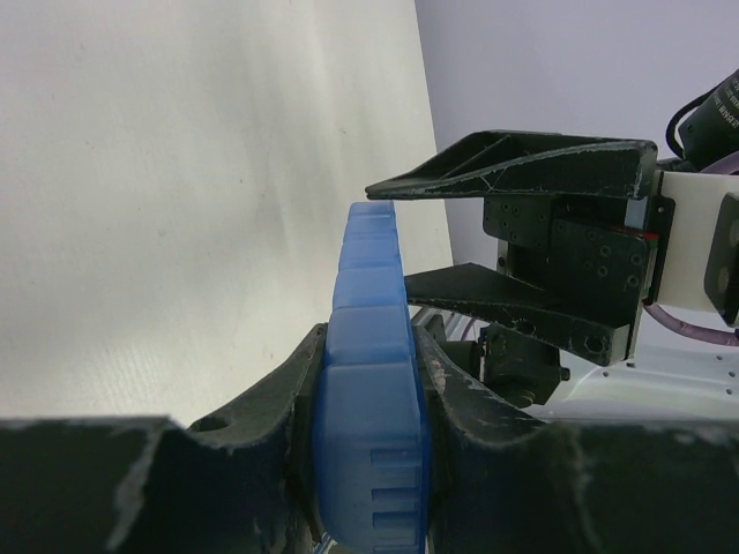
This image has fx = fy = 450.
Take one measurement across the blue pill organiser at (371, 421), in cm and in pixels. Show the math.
Real size ≈ 2.2 cm
Opposite edges: (320, 377), (418, 377)
Size in pixels = 418 − 320 = 98 px
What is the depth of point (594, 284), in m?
0.211
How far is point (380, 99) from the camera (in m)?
0.487
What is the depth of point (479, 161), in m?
0.223
